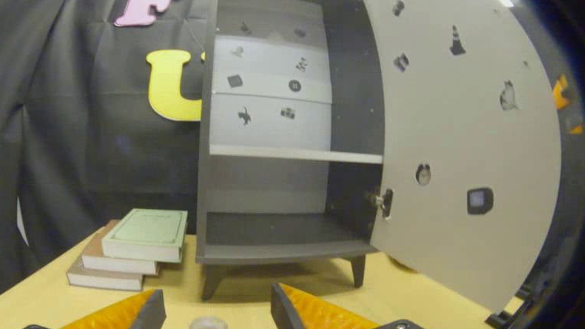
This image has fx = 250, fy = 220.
straight-line distance point 123,35 to the cabinet located at 281,119:
76.9 centimetres
range to the cabinet located at 281,119:
73.1 centimetres
distance camera to point 233,68:
67.6 centimetres
point 304,49 distance from viewpoint:
74.8 centimetres
estimated depth of point 188,28:
80.7 centimetres
point 141,49 depth from viewpoint:
73.1 centimetres
depth at point 123,35:
69.6 centimetres
